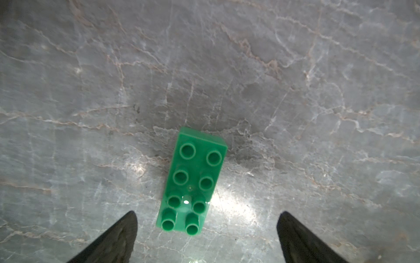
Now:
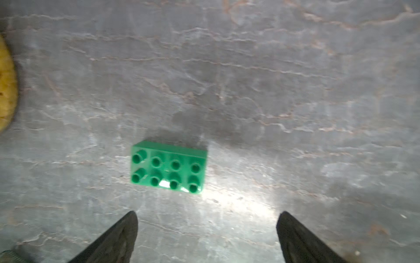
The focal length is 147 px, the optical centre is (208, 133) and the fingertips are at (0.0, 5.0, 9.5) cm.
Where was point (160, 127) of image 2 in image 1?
[225, 97]
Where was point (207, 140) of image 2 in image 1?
[278, 125]
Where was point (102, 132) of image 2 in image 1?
[140, 88]
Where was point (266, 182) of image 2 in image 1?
[324, 182]
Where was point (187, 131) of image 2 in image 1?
[257, 110]
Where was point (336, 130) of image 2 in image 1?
[401, 138]
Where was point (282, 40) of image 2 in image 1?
[388, 26]
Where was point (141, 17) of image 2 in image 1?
out of view
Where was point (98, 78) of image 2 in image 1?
[153, 6]
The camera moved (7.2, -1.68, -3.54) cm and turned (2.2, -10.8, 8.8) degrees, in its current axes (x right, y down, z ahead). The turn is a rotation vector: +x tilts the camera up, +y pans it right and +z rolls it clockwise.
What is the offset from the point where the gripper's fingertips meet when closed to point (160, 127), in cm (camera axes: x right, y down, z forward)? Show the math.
In image 1: (225, 97)
Lens distortion: small
With the camera's turn undone = (225, 97) rotated by (-2.2, 10.8, -8.8) degrees = (248, 97)
Disparity in x = 248 - 160 = 88 px
Pixels from centre = 248 - 208 = 40 px
Depth = (focal length * move right - pixels from centre * move ahead) / disparity = (147 * 7.2 - 40 * (-3.54)) / 88 = (1058.4 - (-141.6)) / 88 = 1200 / 88 = 13.6 cm
Right of the camera = (x - centre x) * depth / focal length = (160 - 208) * 13.6 / 147 = -4.4 cm
Down from the camera = (y - centre y) * depth / focal length = (127 - 133) * 13.6 / 147 = -0.6 cm
Offset = (right, down, depth) - fingertips = (-4.4, -0.6, 13.6) - (0.0, 5.0, 9.5) = (-4.4, -5.6, 4.1) cm
Would the fingertips close on that exact spot? no
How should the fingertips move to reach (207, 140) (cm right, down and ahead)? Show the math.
In image 1: (278, 125)
Lens distortion: small
With the camera's turn undone = (278, 125) rotated by (-2.2, 10.8, -8.8) degrees = (313, 116)
Disparity in x = 313 - 207 = 106 px
Pixels from centre = 313 - 208 = 105 px
Depth = (focal length * move right - pixels from centre * move ahead) / disparity = (147 * 7.2 - 105 * (-3.54)) / 106 = (1058.4 - (-371.7)) / 106 = 1430.1 / 106 = 13.5 cm
Right of the camera = (x - centre x) * depth / focal length = (207 - 208) * 13.5 / 147 = -0.1 cm
Down from the camera = (y - centre y) * depth / focal length = (140 - 133) * 13.5 / 147 = 0.6 cm
Offset = (right, down, depth) - fingertips = (-0.1, 0.6, 13.5) - (0.0, 5.0, 9.5) = (-0.1, -4.4, 4.0) cm
Would the fingertips close on that exact spot? no
